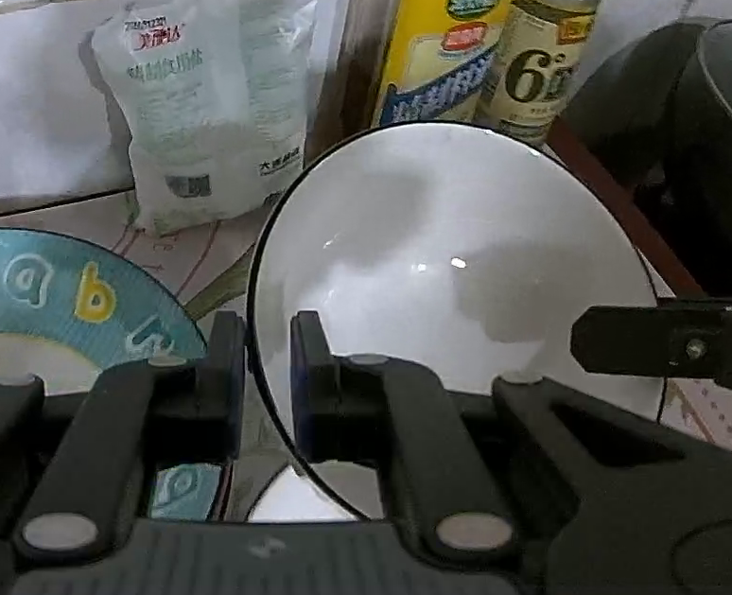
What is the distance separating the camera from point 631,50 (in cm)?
55.1

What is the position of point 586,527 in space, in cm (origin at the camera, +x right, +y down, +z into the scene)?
(2.2, 2.4, 6.6)

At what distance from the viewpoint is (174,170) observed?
345 mm

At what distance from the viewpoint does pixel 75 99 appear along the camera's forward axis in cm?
34.1

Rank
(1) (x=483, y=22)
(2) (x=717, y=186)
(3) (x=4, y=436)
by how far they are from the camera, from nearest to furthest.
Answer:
(3) (x=4, y=436) → (1) (x=483, y=22) → (2) (x=717, y=186)

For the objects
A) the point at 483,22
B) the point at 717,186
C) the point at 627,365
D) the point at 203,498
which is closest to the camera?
the point at 627,365

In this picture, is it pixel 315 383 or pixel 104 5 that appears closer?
pixel 315 383

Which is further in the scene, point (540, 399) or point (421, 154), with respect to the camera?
point (421, 154)

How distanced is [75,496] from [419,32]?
1.028 feet

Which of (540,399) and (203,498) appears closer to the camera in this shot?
(540,399)

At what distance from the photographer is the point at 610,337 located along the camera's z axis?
0.19 m

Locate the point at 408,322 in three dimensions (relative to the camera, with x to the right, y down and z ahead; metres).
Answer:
(0.013, 0.008, 0.223)

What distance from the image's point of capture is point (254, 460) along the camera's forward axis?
321mm

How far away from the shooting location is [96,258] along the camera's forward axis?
314 millimetres

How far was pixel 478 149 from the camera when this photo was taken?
21.1cm

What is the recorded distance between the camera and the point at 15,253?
310 mm

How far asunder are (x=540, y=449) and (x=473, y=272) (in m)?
0.14

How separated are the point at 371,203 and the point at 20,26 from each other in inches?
8.27

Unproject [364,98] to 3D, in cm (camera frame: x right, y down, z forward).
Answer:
(0.0, -11.1, 38.7)

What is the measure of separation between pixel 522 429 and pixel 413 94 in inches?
12.00

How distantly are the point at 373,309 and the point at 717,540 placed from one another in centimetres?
16.4

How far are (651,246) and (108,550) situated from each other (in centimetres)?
46.6

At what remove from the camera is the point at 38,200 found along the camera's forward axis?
38.2 centimetres
